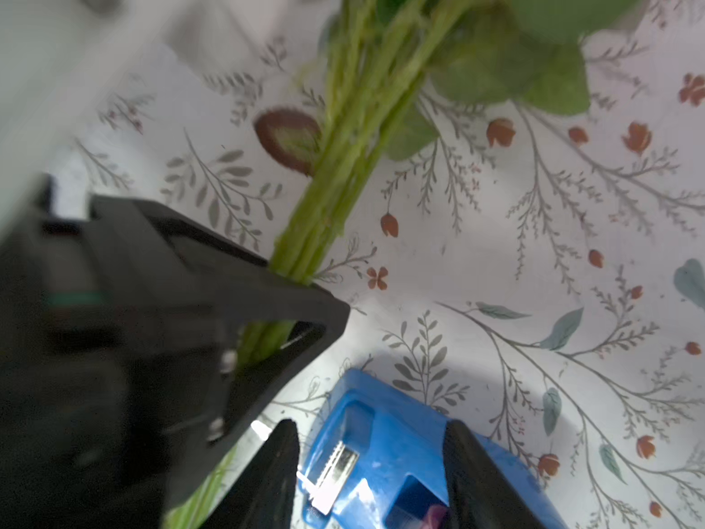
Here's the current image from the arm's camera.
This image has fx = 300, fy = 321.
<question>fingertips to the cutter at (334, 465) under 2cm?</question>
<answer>no</answer>
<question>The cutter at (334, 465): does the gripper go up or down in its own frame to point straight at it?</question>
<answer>down</answer>
